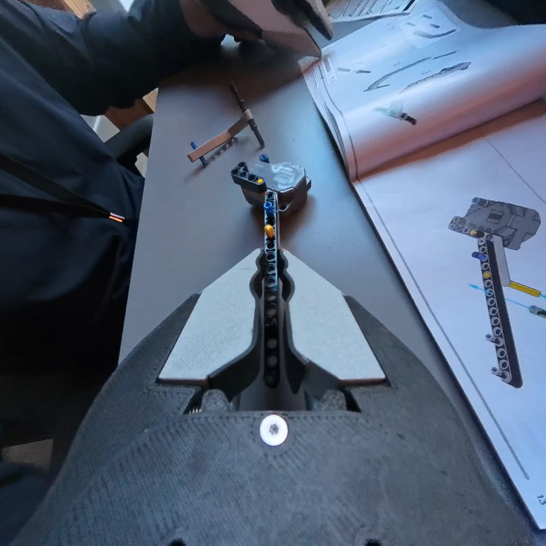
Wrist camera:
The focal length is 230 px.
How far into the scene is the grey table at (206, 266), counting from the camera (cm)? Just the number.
19.9

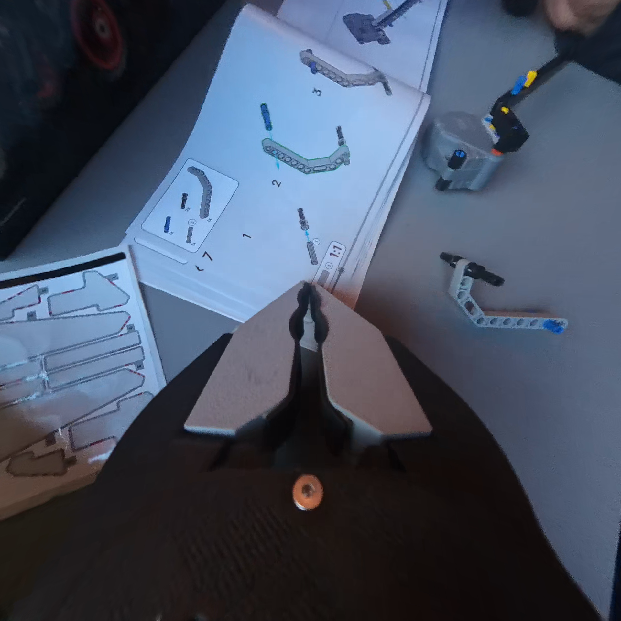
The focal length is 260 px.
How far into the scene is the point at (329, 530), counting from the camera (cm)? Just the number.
4.5

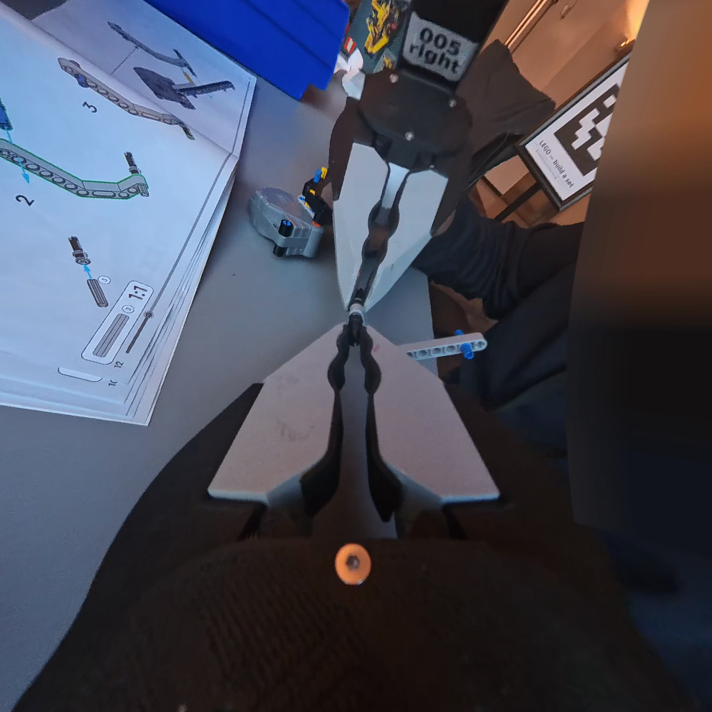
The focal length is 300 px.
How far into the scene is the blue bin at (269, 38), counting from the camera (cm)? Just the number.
31.6

